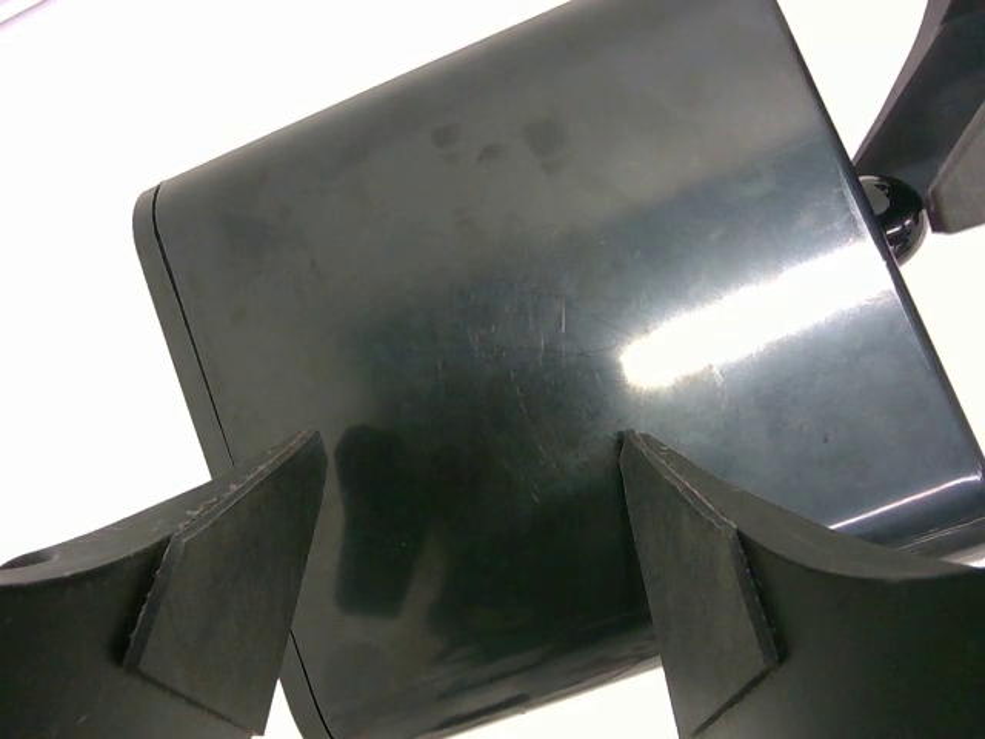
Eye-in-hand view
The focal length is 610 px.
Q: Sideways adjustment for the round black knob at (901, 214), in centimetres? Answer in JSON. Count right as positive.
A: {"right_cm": 12.3}
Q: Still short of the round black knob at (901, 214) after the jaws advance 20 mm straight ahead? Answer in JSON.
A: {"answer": true}
